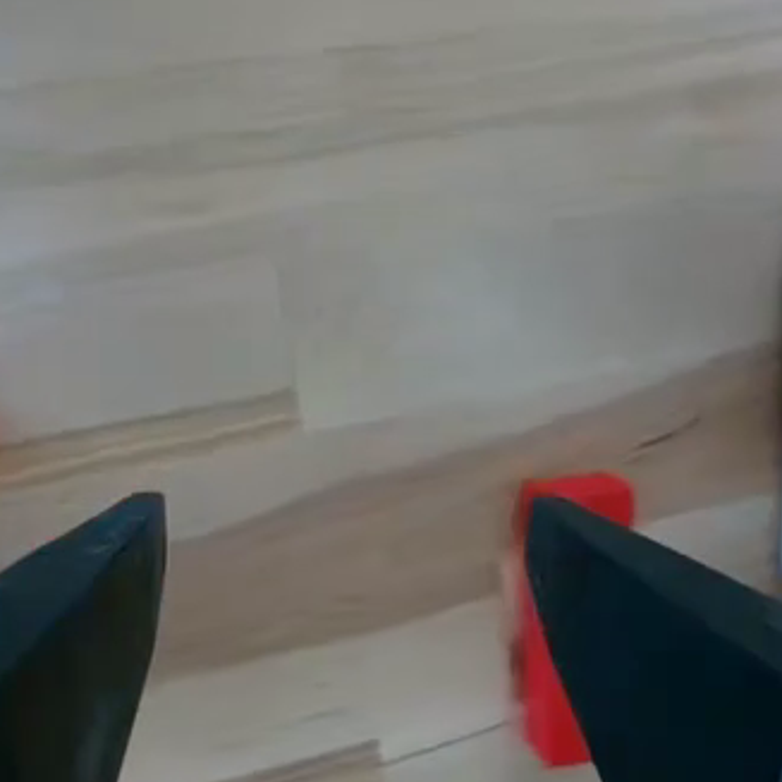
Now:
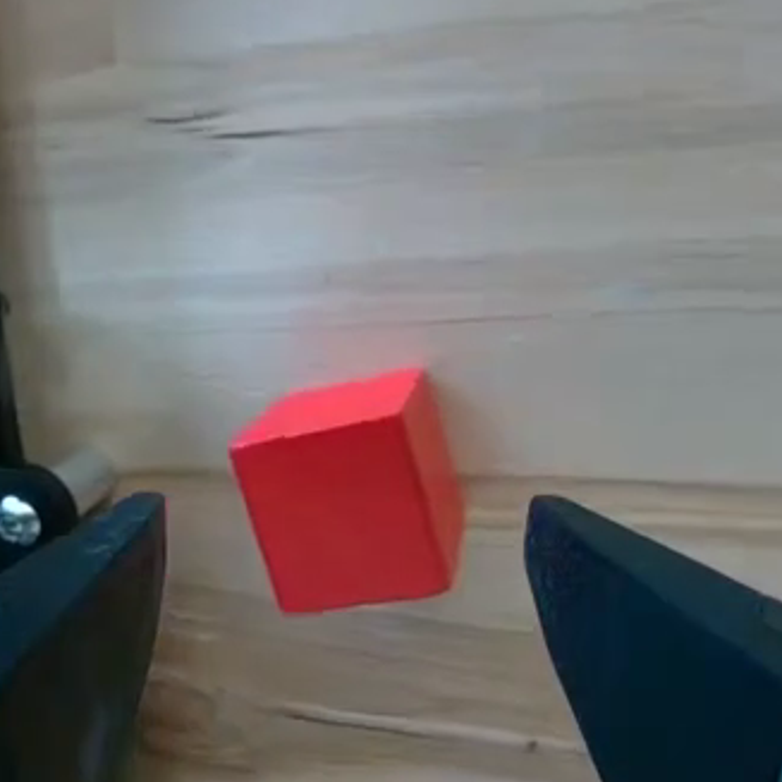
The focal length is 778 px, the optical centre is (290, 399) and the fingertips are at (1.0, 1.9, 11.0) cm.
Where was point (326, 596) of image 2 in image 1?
out of view
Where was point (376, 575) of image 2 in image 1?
out of view
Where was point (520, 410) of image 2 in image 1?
[1, 390]
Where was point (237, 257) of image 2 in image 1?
out of view
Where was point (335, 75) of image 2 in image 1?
out of view
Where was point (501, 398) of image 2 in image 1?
out of view
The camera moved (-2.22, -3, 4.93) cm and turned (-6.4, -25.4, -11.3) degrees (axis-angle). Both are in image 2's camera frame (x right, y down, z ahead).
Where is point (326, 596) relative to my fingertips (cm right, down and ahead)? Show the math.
In image 1: out of view, so can't triangulate
Depth by eye ≈ 12.7 cm
Right of the camera = (x - centre x) · depth / focal length = (326 - 290) · 12.7 / 778 = 0.6 cm
Down from the camera = (y - centre y) · depth / focal length = (596 - 399) · 12.7 / 778 = 3.2 cm
Offset = (right, down, depth) - fingertips = (0.6, 3.2, 12.7) - (1.0, 1.9, 11.0) = (-0.4, 1.3, 1.7) cm
Would closing now pinch that exact spot? no
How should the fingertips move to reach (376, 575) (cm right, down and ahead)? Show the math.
In image 1: out of view, so can't triangulate
Depth by eye ≈ 12.3 cm
Right of the camera = (x - centre x) · depth / focal length = (376 - 290) · 12.3 / 778 = 1.4 cm
Down from the camera = (y - centre y) · depth / focal length = (575 - 399) · 12.3 / 778 = 2.8 cm
Offset = (right, down, depth) - fingertips = (1.4, 2.8, 12.3) - (1.0, 1.9, 11.0) = (0.4, 0.9, 1.3) cm
Would closing now pinch that exact spot? maybe
